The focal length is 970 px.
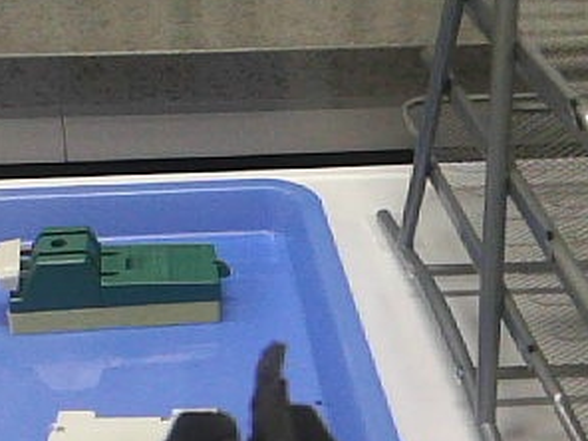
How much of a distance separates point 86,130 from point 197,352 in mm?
236

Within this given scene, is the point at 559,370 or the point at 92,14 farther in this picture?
the point at 92,14

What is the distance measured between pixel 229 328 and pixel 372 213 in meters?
0.165

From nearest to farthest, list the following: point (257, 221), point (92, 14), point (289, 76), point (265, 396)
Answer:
1. point (265, 396)
2. point (257, 221)
3. point (289, 76)
4. point (92, 14)

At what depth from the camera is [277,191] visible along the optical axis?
637mm

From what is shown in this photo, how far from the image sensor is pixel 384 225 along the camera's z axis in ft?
2.127

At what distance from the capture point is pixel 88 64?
66.9cm

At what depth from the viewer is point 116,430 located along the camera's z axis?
426 millimetres

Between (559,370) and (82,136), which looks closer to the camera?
(559,370)

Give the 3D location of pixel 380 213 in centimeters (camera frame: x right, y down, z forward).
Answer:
(5.8, -0.5, 66.1)

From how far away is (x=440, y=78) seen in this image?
1.760 feet

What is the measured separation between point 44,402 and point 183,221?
0.181m

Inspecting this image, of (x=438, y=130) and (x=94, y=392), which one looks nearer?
(x=94, y=392)

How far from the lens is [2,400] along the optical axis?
49.4 centimetres

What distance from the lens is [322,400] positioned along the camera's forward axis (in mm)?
504

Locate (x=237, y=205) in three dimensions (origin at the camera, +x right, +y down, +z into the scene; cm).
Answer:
(-3.7, -1.0, 64.0)

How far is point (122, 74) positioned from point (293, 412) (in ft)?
1.927

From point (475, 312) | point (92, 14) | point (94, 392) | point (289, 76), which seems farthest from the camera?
point (92, 14)

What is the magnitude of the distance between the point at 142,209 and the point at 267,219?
3.25 inches

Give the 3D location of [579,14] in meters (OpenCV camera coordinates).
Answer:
(0.160, -0.116, 0.565)

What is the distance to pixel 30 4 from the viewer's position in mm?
754

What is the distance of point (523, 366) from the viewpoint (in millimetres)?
513

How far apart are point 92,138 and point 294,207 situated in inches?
6.85
